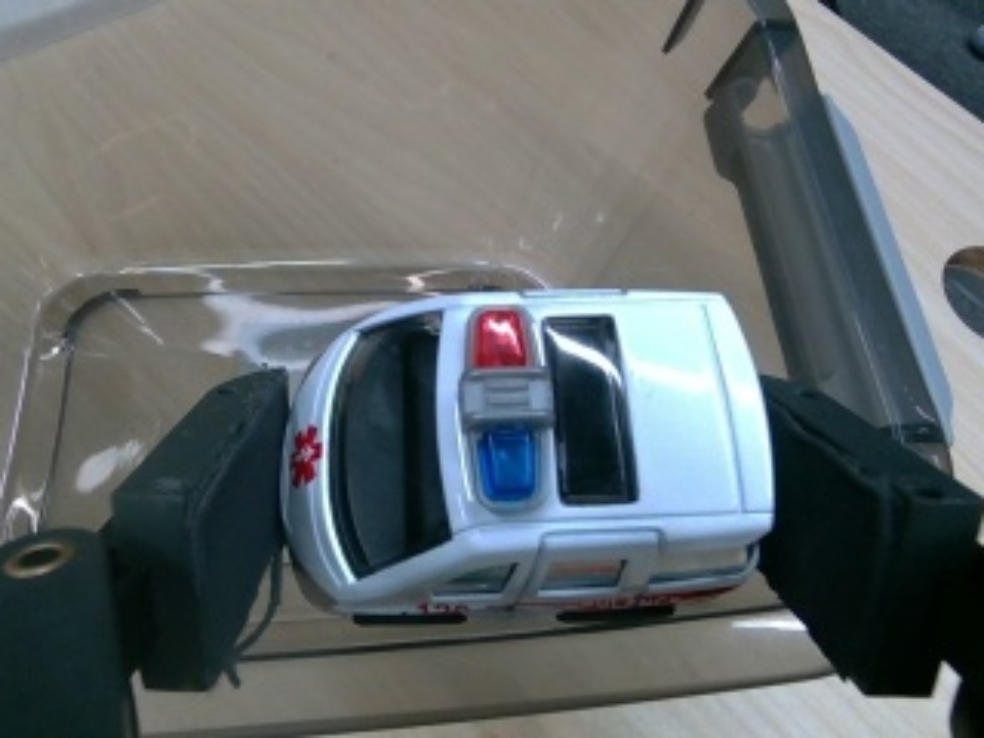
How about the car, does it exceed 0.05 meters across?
No

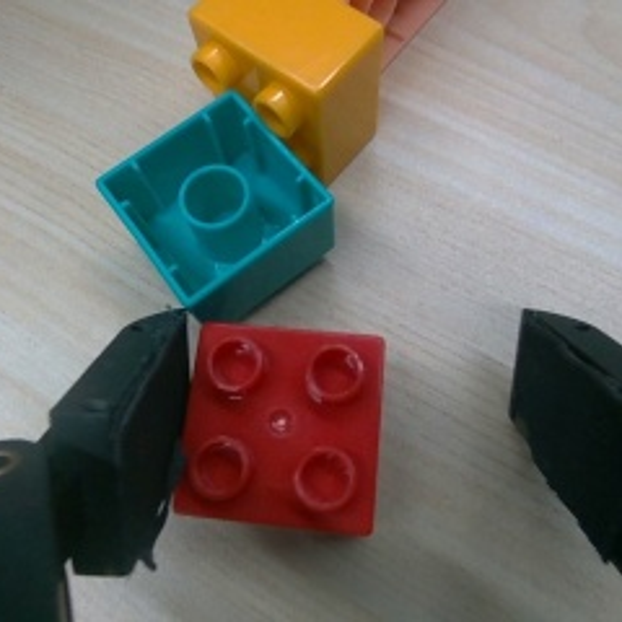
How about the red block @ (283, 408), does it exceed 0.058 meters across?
No

